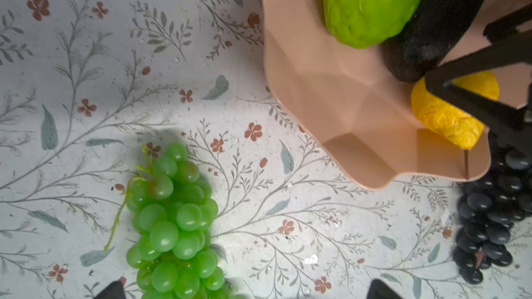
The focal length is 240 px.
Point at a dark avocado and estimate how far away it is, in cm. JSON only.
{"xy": [435, 20], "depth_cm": 18.4}
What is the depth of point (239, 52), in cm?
22.1
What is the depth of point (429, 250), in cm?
27.5
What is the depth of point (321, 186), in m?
0.247
